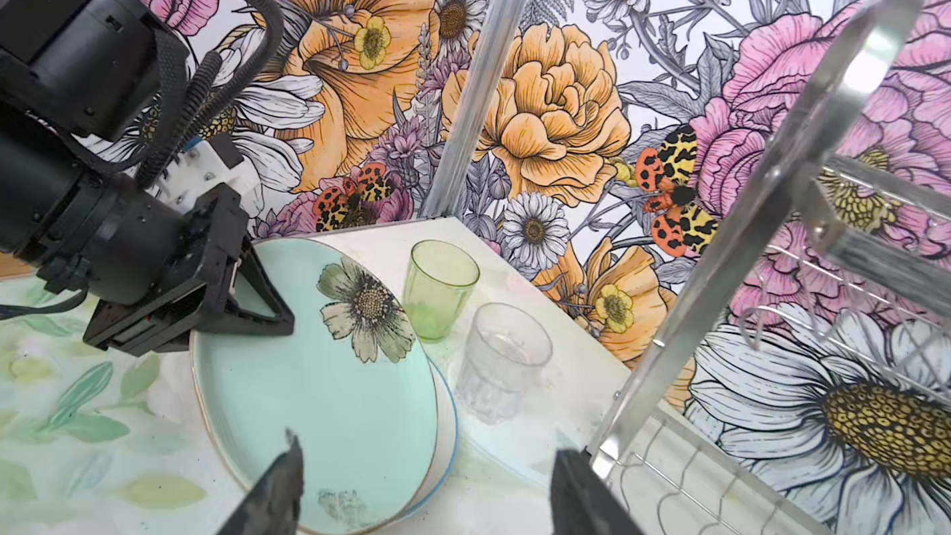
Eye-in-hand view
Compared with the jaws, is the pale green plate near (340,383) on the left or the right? left
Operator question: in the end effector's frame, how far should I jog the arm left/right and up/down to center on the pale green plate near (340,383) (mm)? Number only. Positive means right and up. [-61, -161]
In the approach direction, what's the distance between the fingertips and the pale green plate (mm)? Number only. 183
